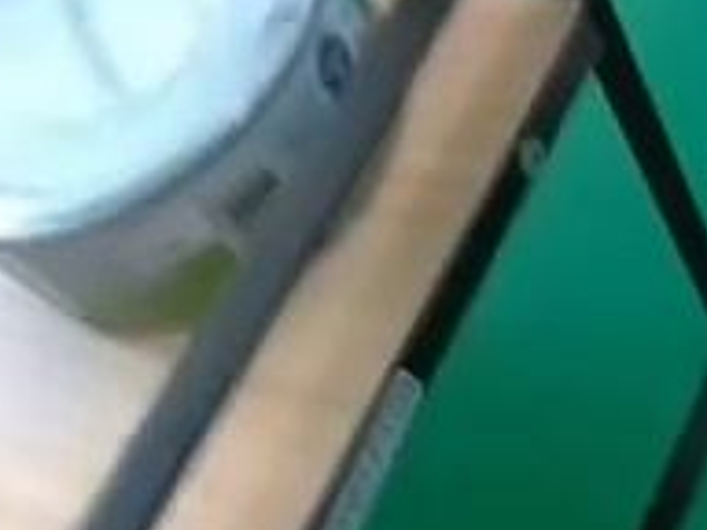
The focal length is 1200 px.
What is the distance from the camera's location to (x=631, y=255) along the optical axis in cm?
36.3

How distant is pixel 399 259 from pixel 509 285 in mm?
175

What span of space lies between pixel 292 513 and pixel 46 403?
0.190 ft

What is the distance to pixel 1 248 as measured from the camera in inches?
8.28

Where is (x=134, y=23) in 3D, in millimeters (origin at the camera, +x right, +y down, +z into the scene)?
(-35, -40, 224)

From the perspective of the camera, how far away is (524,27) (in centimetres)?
22.5

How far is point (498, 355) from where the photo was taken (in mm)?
367

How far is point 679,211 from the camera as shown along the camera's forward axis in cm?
27.4

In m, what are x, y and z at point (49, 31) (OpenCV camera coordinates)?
(-0.050, -0.040, 0.233)

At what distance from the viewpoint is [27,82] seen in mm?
228

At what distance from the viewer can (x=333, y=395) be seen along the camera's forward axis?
0.200 meters

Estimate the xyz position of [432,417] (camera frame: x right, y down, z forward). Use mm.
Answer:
(25, 46, 366)

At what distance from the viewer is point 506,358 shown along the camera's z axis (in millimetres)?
364

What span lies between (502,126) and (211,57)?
0.160 ft

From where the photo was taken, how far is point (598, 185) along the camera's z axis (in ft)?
1.255
